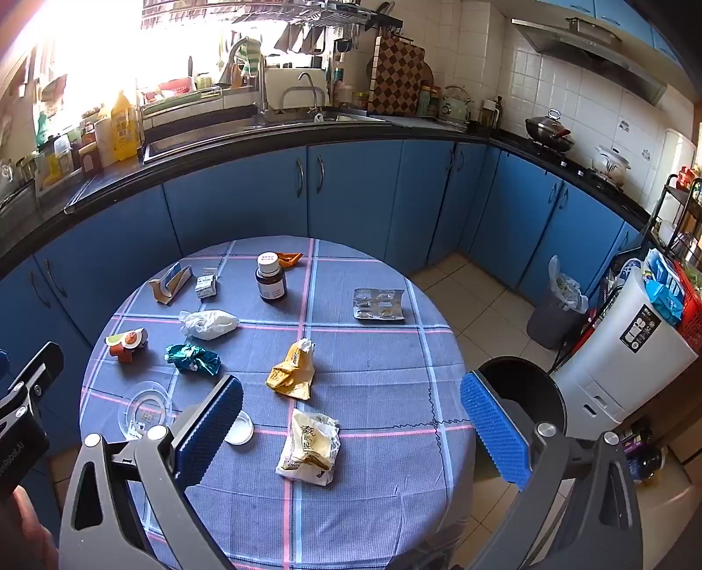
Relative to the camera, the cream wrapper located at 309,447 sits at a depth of 22.4 centimeters.
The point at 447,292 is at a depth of 137.4 centimeters.
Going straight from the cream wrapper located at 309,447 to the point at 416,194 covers 102.9 centimeters.
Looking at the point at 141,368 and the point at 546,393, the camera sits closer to the point at 141,368.
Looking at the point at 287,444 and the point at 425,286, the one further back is the point at 425,286.
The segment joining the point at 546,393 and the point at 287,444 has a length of 47.4 centimeters.
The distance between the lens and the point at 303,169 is 65.0 centimeters.
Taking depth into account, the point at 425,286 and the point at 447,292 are 12.5 centimeters apart.
